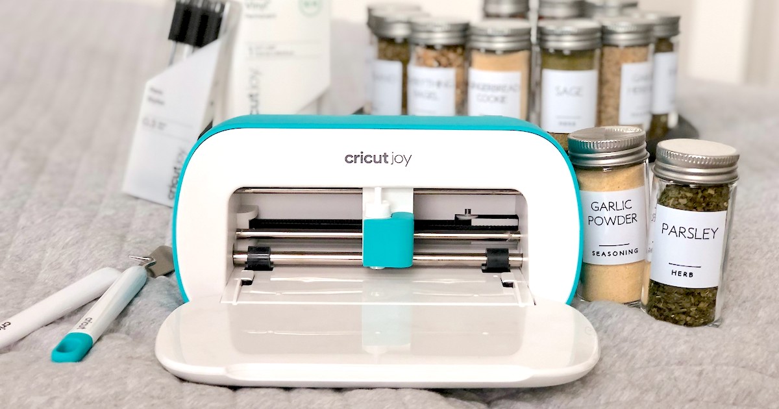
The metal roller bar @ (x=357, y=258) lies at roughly 26.5 inches from the camera.
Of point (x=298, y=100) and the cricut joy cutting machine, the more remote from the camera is point (x=298, y=100).
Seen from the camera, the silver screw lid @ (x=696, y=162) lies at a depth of 24.7 inches.
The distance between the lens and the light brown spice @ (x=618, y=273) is 26.8 inches.
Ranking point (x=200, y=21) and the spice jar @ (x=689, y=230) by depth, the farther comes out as point (x=200, y=21).
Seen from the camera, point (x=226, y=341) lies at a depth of 23.6 inches.
